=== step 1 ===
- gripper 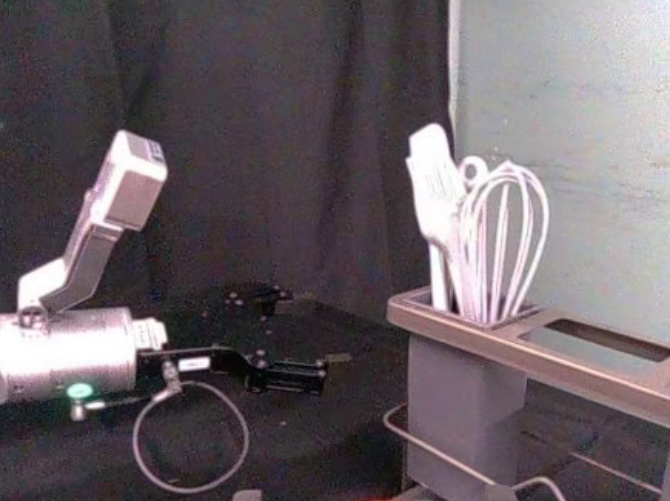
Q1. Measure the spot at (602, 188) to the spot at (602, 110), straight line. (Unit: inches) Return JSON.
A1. {"value_in": 4.0}

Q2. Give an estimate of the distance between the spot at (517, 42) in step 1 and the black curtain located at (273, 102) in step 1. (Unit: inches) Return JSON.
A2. {"value_in": 14.0}

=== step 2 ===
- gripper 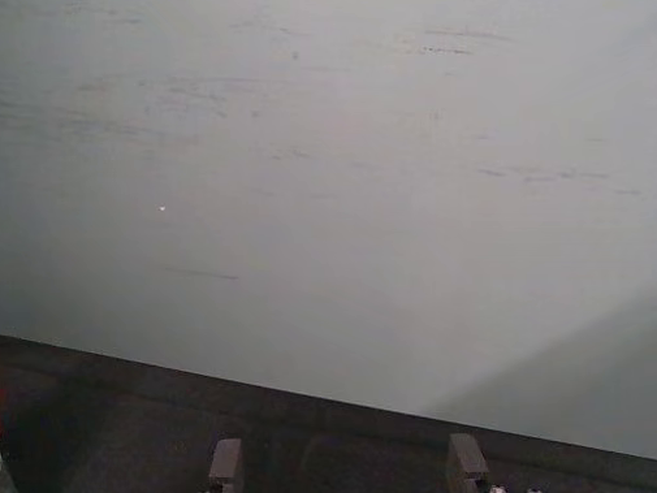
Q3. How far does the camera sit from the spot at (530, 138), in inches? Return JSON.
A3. {"value_in": 23.2}

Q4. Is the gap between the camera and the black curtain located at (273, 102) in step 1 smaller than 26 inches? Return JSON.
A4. {"value": false}

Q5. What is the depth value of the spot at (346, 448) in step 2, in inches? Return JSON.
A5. {"value_in": 13.7}

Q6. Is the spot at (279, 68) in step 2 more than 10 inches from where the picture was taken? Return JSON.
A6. {"value": true}

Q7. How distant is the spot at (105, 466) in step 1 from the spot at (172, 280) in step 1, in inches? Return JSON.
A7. {"value_in": 17.0}

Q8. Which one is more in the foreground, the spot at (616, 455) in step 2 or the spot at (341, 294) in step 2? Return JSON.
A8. {"value": "spot at (616, 455) in step 2"}

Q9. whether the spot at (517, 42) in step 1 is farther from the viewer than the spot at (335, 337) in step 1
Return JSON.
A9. {"value": true}

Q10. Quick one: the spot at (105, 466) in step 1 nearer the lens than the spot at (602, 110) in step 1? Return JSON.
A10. {"value": true}

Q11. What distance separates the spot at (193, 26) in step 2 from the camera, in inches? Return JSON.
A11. {"value_in": 24.1}

